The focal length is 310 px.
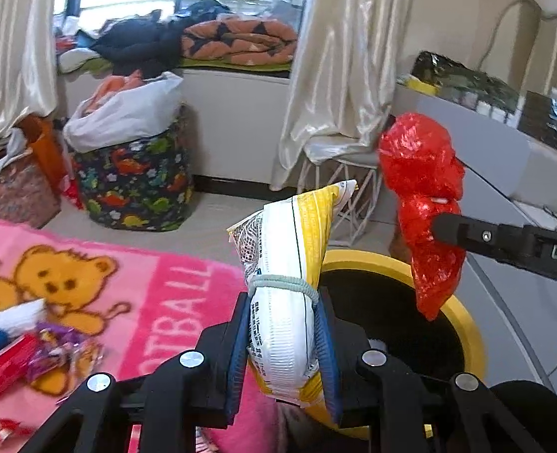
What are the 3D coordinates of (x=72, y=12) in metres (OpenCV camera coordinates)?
(-1.582, -1.650, 1.518)

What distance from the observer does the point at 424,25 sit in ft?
3.705

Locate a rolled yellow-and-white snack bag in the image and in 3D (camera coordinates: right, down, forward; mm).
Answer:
(284,295), at (2, 24, 104)

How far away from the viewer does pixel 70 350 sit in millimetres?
224

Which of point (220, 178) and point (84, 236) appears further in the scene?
point (220, 178)

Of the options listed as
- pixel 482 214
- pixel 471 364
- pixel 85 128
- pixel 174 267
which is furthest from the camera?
pixel 85 128

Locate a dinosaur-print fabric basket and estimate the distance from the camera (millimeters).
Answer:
[135,185], 1080 millimeters

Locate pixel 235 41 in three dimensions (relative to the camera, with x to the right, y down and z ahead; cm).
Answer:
(-19.6, -84.5, 121.7)

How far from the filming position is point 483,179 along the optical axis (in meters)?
0.631

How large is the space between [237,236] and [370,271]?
32.6 centimetres

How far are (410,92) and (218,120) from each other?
88.5cm

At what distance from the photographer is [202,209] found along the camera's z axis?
57.78 inches

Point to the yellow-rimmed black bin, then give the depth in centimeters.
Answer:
(469,326), 32.4 centimeters

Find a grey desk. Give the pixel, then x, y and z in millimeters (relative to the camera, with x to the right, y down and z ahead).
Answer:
(529,160), at (525, -139, 473)

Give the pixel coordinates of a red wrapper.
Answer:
(5, 360)

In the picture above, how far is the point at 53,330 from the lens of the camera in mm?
226

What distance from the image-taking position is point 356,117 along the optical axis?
3.890 feet

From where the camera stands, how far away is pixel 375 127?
1.137 meters

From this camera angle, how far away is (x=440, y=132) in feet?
0.573

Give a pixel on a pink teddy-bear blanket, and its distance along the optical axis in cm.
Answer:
[160, 280], 35.0 cm

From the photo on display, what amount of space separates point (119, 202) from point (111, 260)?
0.873 metres

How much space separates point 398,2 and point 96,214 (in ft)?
5.144

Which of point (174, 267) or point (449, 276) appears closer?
point (449, 276)
